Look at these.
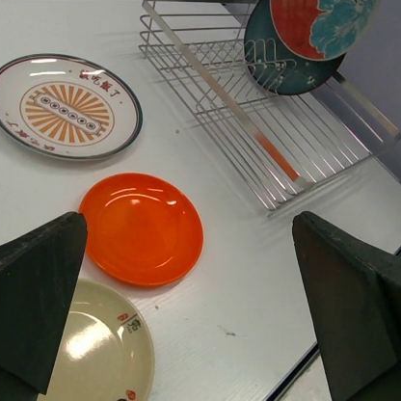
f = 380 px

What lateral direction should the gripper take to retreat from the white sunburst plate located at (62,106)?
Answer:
right
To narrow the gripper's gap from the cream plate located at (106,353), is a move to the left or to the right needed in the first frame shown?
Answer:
left
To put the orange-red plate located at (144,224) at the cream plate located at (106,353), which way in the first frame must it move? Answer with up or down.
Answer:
down
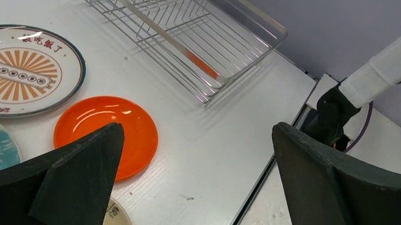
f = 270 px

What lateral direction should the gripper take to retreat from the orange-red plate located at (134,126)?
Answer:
right
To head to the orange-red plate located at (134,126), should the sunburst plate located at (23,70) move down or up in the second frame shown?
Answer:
down
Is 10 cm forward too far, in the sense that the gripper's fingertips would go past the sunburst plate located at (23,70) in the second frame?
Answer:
no
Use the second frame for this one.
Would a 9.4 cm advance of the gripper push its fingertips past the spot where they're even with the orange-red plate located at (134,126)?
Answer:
no
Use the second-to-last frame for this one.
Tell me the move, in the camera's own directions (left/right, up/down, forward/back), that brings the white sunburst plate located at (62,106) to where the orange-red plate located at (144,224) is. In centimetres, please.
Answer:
12.3 cm right, 15.5 cm down and 6.1 cm back
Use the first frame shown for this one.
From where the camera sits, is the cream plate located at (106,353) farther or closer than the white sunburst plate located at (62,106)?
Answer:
closer
